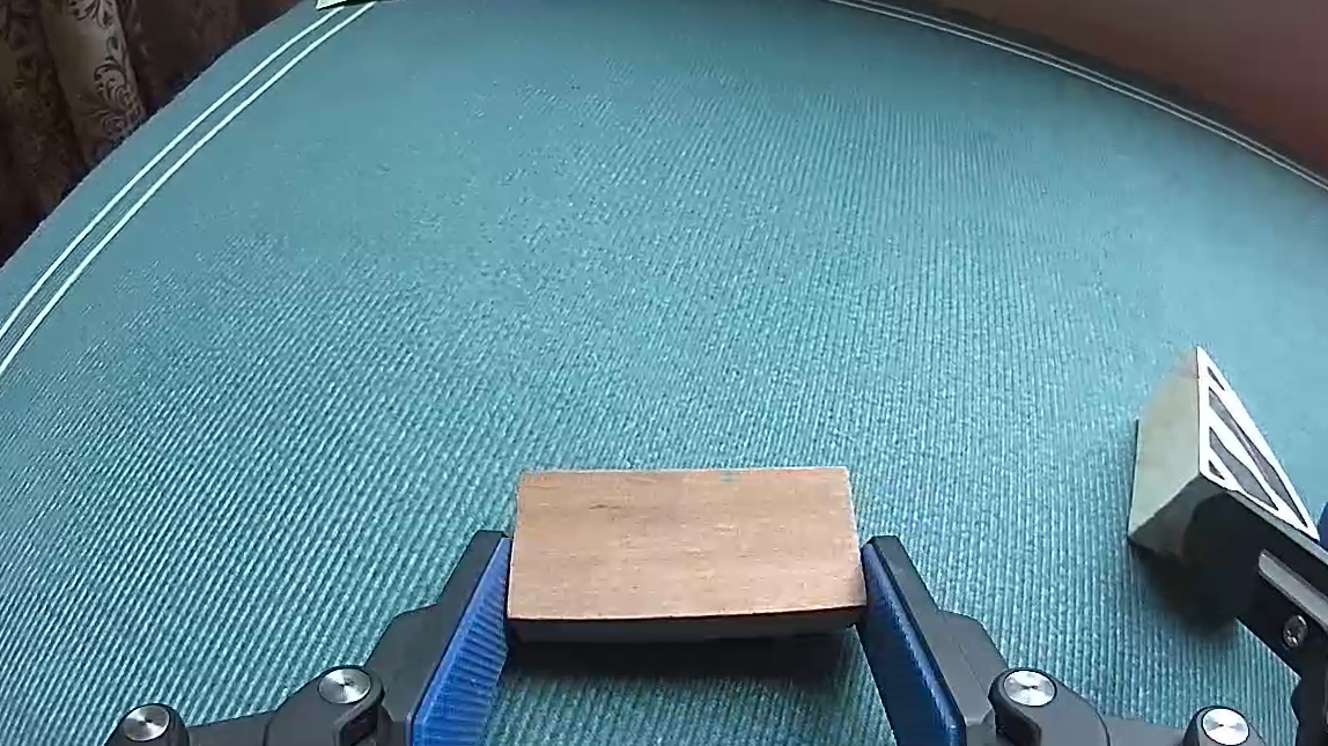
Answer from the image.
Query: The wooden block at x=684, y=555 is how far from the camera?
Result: 11.3 cm
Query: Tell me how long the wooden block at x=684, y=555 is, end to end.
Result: 5.8 cm
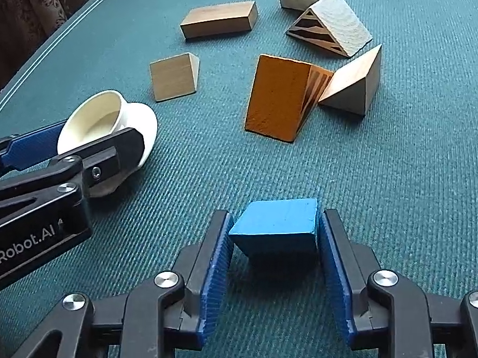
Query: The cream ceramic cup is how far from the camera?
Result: 17.1 cm
